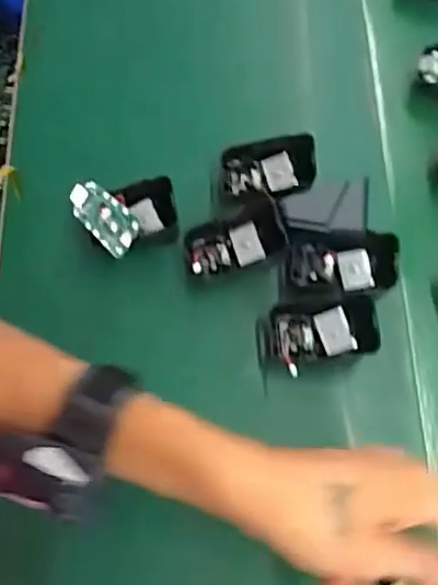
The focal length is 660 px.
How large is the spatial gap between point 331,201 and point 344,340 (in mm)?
95

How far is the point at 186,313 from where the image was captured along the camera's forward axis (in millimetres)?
507

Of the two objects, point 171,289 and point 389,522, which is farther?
point 171,289

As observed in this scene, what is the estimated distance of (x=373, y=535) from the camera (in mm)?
328

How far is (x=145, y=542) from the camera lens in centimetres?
42.1

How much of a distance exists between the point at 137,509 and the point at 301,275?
0.638 ft

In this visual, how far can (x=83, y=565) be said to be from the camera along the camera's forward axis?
0.413 metres

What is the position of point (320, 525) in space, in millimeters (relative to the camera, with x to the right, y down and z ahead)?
(47, 110, 328)

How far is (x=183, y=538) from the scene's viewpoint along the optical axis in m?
0.424

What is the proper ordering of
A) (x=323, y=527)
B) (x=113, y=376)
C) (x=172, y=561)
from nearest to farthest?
(x=323, y=527)
(x=113, y=376)
(x=172, y=561)

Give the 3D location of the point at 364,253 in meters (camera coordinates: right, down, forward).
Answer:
(0.099, -0.028, 0.480)

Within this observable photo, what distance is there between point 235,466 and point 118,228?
197mm

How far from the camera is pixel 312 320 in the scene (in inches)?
18.25

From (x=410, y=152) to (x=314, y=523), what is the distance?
0.609 metres

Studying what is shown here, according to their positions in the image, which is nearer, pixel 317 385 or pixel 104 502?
pixel 104 502

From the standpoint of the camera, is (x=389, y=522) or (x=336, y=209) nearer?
(x=389, y=522)

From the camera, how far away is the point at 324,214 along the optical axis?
1.544 feet

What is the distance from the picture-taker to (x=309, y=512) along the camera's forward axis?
0.329m

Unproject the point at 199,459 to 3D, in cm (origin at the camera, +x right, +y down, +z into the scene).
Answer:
(-1.1, 8.4, 33.8)

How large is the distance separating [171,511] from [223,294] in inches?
6.16

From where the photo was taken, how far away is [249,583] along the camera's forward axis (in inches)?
16.54

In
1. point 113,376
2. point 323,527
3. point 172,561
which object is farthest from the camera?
point 172,561

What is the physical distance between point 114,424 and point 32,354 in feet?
0.210
